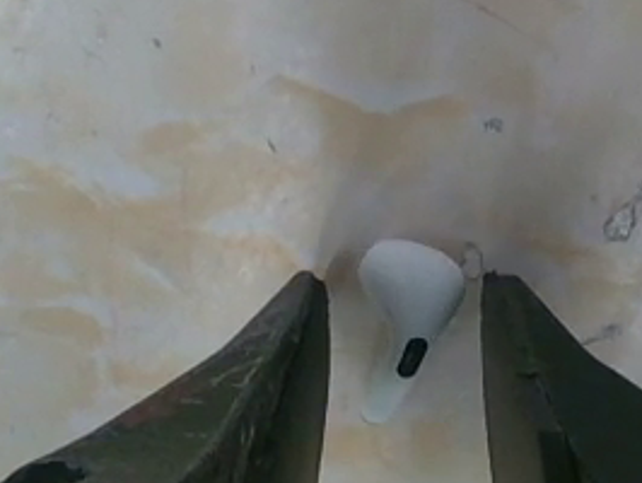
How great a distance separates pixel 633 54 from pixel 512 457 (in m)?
0.07

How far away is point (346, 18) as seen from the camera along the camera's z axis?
0.456 feet

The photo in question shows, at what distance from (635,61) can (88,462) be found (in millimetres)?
95

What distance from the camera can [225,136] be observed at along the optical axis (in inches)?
5.87

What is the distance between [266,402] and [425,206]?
0.195ft

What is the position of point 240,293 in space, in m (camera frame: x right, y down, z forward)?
(-0.013, 0.008, 0.159)

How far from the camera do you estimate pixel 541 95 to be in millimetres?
138

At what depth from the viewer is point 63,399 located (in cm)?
17.2

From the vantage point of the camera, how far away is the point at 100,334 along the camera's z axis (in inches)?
6.53

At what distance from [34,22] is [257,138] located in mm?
38

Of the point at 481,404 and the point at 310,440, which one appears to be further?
the point at 481,404

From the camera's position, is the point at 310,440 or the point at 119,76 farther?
the point at 119,76

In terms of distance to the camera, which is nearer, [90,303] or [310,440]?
[310,440]

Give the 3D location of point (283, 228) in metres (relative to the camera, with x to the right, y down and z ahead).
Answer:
(-0.006, -0.002, 0.153)

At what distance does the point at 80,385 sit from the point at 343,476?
48 mm

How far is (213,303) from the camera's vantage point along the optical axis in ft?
0.53

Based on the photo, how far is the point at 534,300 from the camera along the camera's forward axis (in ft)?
0.41

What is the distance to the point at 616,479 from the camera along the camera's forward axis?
0.07 m

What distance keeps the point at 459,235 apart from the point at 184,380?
0.199 feet

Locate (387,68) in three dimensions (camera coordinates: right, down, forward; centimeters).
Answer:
(1.0, -2.6, 14.1)

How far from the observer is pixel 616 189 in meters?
0.14
